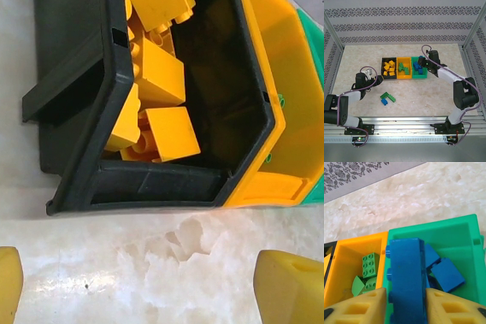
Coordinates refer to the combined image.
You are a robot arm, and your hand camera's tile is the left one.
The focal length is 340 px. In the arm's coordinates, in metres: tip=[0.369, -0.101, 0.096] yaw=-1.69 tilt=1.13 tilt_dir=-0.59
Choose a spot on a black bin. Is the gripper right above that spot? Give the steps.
Black bin: at (115, 63)
Where the gripper would land: (10, 283)
Gap right in the picture ≈ -0.010 m (measured parallel to the ground, though from here the point appears right of the landing spot)
Gap up in the picture ≈ 0.066 m
Picture right, in the arm's axes = (cos(yaw), sin(yaw)) = (cos(-1.69), sin(-1.69)) = (-0.119, -0.993)
Picture up, in the arm's axes = (-sin(yaw), cos(yaw)) = (0.993, -0.119)
Move = gap right · picture right + gap up · picture up = -0.010 · (-0.119, -0.993) + 0.066 · (0.993, -0.119) = (0.067, 0.002) m
New position = tip + move = (0.369, -0.101) + (0.067, 0.002) = (0.436, -0.099) m
Length of the move = √(0.067² + 0.002²) = 0.067 m
Lined up (within 0.02 m)? 0.067 ≥ 0.02, so no
